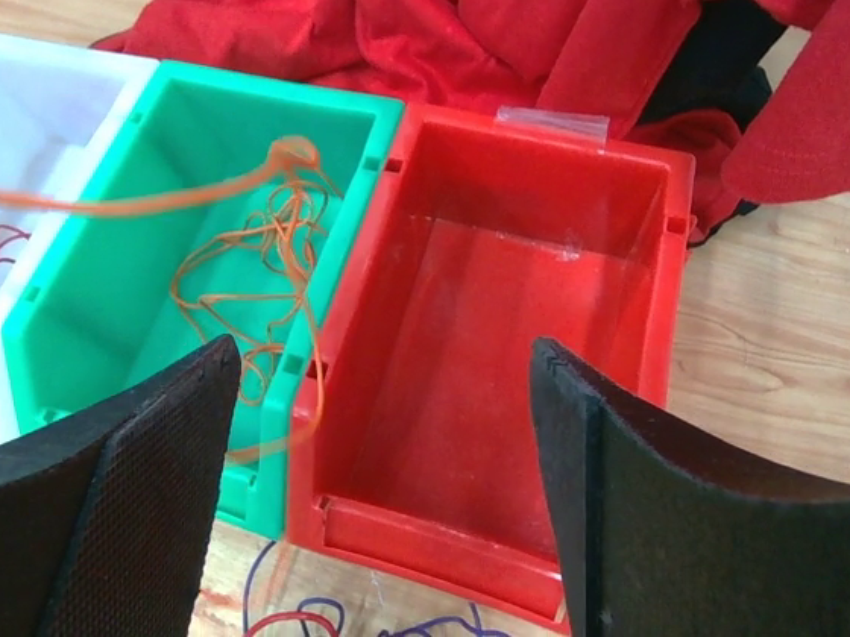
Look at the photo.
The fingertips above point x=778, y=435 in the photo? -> Yes.
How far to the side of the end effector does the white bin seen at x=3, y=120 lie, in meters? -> Roughly 0.219 meters to the left.
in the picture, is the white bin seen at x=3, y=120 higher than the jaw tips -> Yes.
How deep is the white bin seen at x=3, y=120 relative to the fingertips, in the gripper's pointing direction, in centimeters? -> Roughly 21.0 centimeters ahead of the tips.
